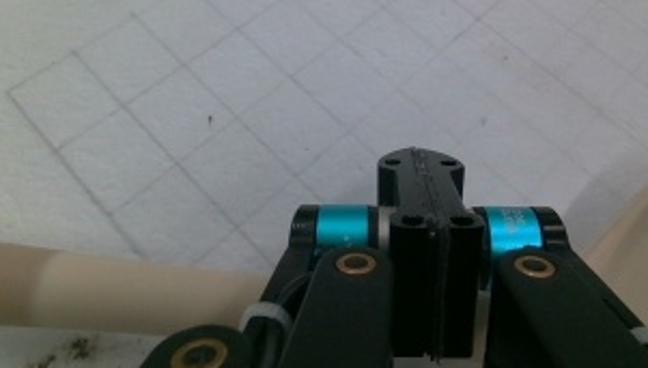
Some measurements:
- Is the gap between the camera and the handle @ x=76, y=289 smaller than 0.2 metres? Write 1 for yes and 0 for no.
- 1
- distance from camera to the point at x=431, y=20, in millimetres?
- Roughly 143 millimetres.
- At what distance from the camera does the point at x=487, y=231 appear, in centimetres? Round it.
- It's 8 centimetres away.
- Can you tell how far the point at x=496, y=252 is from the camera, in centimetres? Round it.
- It's 8 centimetres away.
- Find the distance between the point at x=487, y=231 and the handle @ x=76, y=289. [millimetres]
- Looks like 73 millimetres.
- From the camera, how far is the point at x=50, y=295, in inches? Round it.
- 3 inches, roughly.
